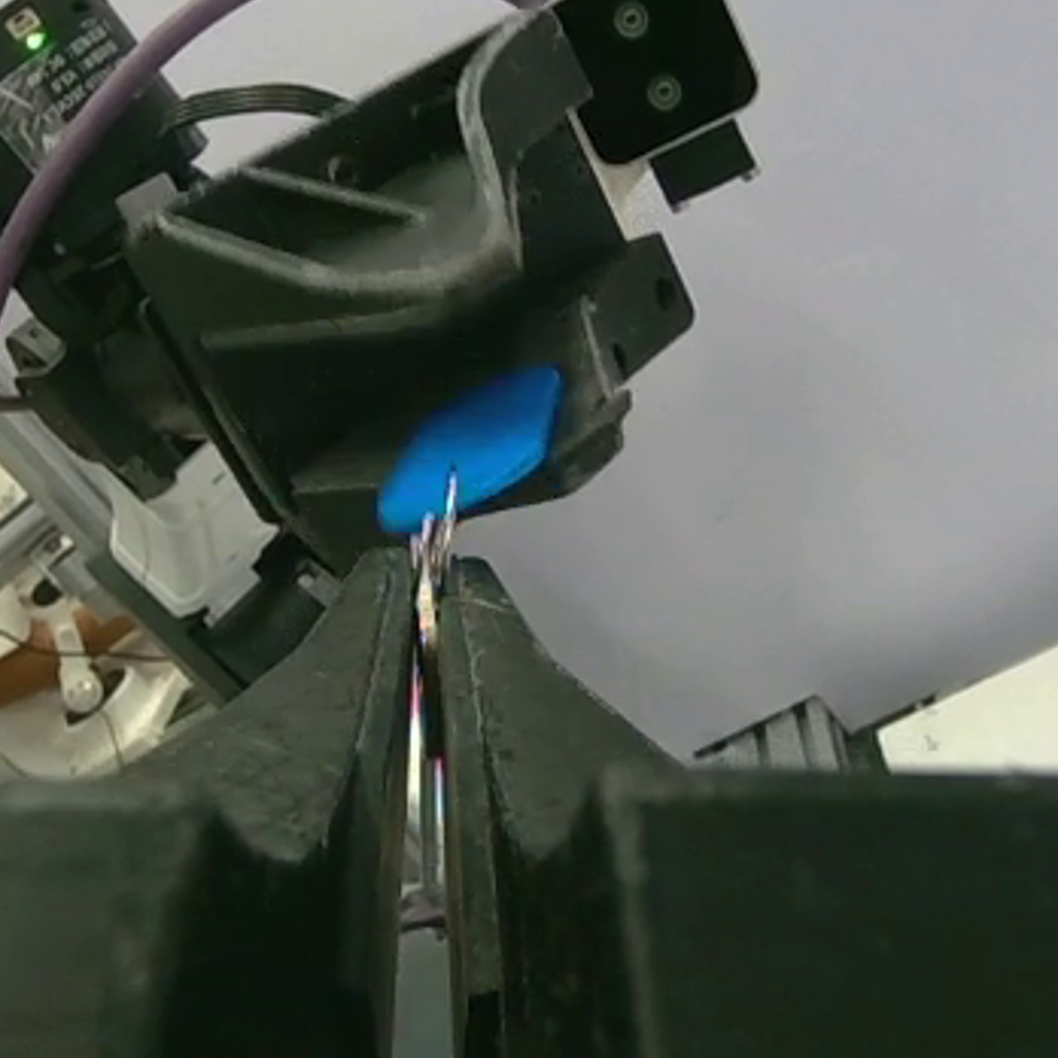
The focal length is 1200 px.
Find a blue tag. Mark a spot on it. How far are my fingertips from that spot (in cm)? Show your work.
Where the fingertips would meet: pixel (426, 581), depth ≈ 14.9 cm
Blue tag: pixel (494, 436), depth ≈ 17.4 cm
Forward = object depth - fingertip depth = 17.4 - 14.9 = 2.5 cm
Right of the fingertips ≈ 0.9 cm
Down from the fingertips ≈ -1.8 cm
Distance = √(forward² + right² + down²) = √(2.5² + 0.9² + (-1.8)²) = 3.2 cm
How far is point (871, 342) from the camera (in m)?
0.667
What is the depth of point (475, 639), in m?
0.110
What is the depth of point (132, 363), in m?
0.309
